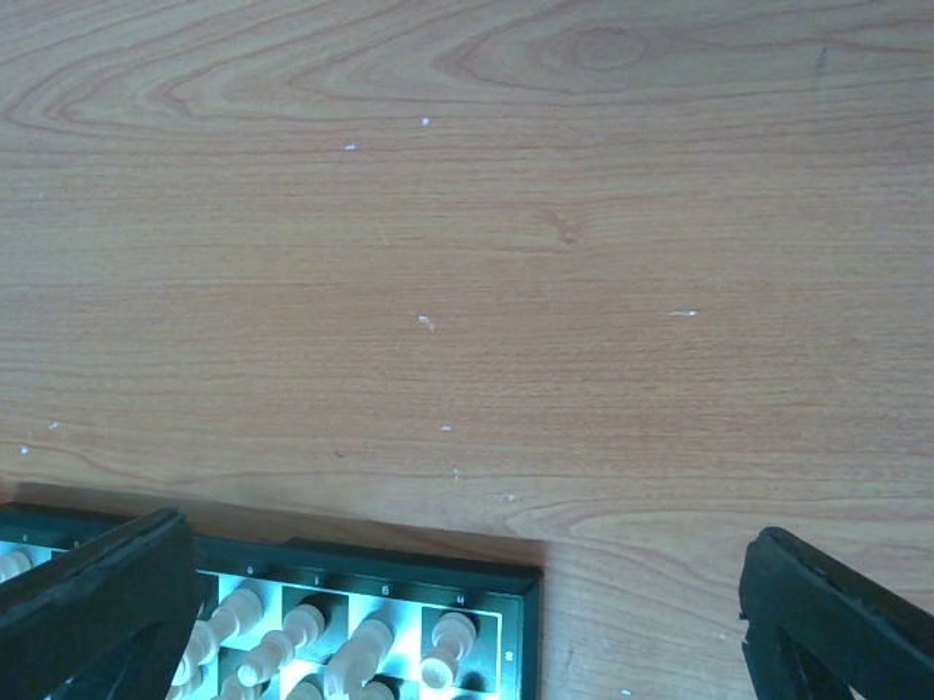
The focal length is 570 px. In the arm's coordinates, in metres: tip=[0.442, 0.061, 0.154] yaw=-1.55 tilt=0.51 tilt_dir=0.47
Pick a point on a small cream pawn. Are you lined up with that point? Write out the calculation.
Small cream pawn: at (302, 626)
Where the gripper would land: (557, 434)
Offset right in the picture ≈ -0.101 m
Offset up in the picture ≈ -0.079 m
Picture right, in the arm's axes = (cos(yaw), sin(yaw)) = (cos(-1.55), sin(-1.55)) = (0.021, -1.000)
Picture up, in the arm's axes = (-sin(yaw), cos(yaw)) = (1.000, 0.021)
Move = offset right · picture right + offset up · picture up = -0.101 · (0.021, -1.000) + (-0.079) · (1.000, 0.021) = (-0.081, 0.099) m
Goal = tip + move = (0.442, 0.061) + (-0.081, 0.099) = (0.361, 0.160) m
Distance to move = √((-0.081)² + 0.099²) = 0.128 m
Lined up (within 0.02 m)? 0.128 ≥ 0.02, so no
